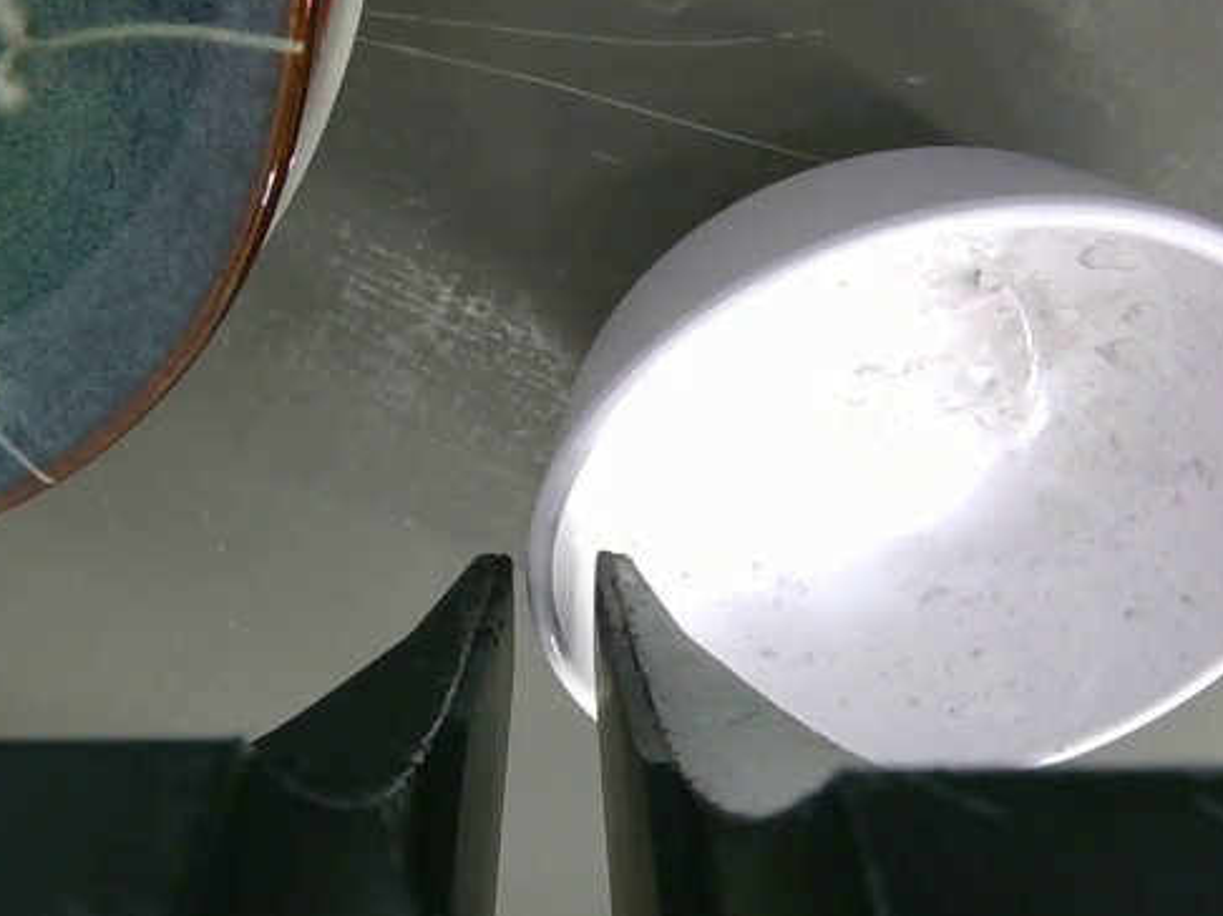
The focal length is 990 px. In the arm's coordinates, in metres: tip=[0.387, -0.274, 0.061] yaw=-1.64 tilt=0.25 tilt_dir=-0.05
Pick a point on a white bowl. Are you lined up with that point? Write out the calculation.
White bowl: at (952, 436)
Where the gripper would land: (549, 578)
Error right in the picture ≈ 0.071 m
Error up in the picture ≈ 0.003 m
Picture right, in the arm's axes = (cos(yaw), sin(yaw)) = (cos(-1.64), sin(-1.64)) = (-0.069, -0.998)
Picture up, in the arm's axes = (-sin(yaw), cos(yaw)) = (0.998, -0.069)
Move = error right * picture right + error up * picture up = 0.071 * (-0.069, -0.998) + 0.003 * (0.998, -0.069) = (-0.002, -0.071) m
Target = tip + move = (0.387, -0.274) + (-0.002, -0.071) = (0.385, -0.345) m
Distance to move = sqrt((-0.002)^2 + (-0.071)^2) = 0.071 m
Lined up (within 0.02 m)? 0.071 >= 0.02, so no
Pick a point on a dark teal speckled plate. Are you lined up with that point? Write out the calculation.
Dark teal speckled plate: at (81, 212)
Where the gripper would land: (549, 578)
Error right in the picture ≈ -0.058 m
Error up in the picture ≈ 0.056 m
Picture right, in the arm's axes = (cos(yaw), sin(yaw)) = (cos(-1.64), sin(-1.64)) = (-0.069, -0.998)
Picture up, in the arm's axes = (-sin(yaw), cos(yaw)) = (0.998, -0.069)
Move = error right * picture right + error up * picture up = -0.058 * (-0.069, -0.998) + 0.056 * (0.998, -0.069) = (0.060, 0.054) m
Target = tip + move = (0.387, -0.274) + (0.060, 0.054) = (0.447, -0.220) m
Distance to move = sqrt(0.060^2 + 0.054^2) = 0.081 m
Lined up (within 0.02 m)? 0.081 >= 0.02, so no
